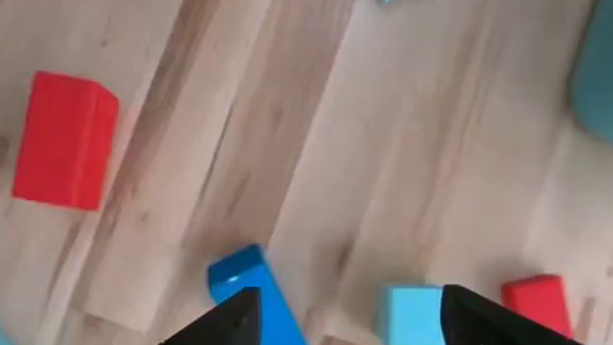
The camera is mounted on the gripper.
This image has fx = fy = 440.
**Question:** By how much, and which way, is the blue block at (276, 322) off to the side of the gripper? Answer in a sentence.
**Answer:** The left/right gap between the gripper fingers and the blue block at (276, 322) measures 3.1cm to the left.

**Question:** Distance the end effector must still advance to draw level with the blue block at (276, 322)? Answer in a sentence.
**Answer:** In the pointing direction, the distance still to close between the jaws and the blue block at (276, 322) is 9.7cm.

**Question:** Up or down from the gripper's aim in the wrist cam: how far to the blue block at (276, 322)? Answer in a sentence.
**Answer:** Seen from the wrist camera, the blue block at (276, 322) sits off the gripper axis vertically, at 6.8cm down.

